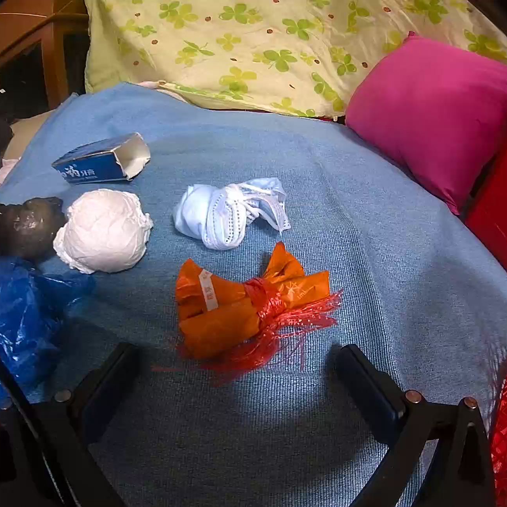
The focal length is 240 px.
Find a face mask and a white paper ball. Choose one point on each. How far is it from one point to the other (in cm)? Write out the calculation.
Face mask: pixel (228, 215), depth ≈ 13.4 cm
White paper ball: pixel (103, 230), depth ≈ 11.9 cm
Difference in the image plane ≈ 7.1 cm
Depth difference = 13.4 - 11.9 = 1.5 cm
Distance = sqrt(difference in the image plane^2 + depth difference^2) = sqrt(7.1^2 + 1.5^2) = 7.3 cm
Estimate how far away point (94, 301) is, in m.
0.123
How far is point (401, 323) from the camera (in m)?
0.114
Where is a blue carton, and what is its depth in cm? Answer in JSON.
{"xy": [99, 164], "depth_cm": 17.2}
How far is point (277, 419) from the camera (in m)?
0.087
